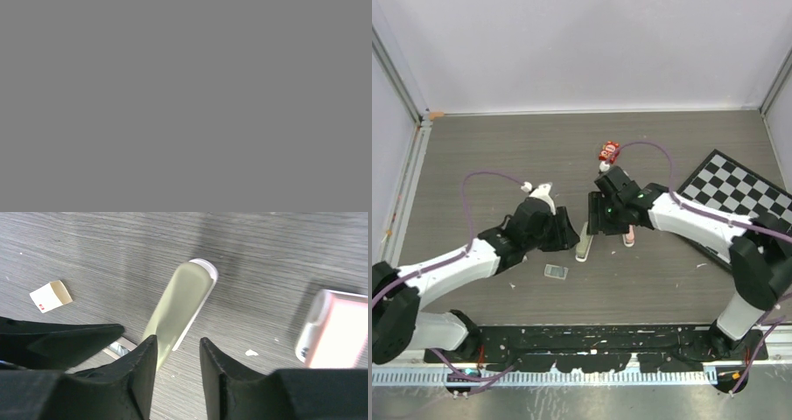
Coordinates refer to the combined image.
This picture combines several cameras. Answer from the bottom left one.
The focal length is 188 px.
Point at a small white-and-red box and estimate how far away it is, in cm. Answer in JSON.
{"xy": [49, 295], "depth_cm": 23.8}
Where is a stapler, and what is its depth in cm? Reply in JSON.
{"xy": [182, 303], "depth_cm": 13.9}
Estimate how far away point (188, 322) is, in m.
0.147
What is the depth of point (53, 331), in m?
0.142
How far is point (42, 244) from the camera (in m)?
0.227
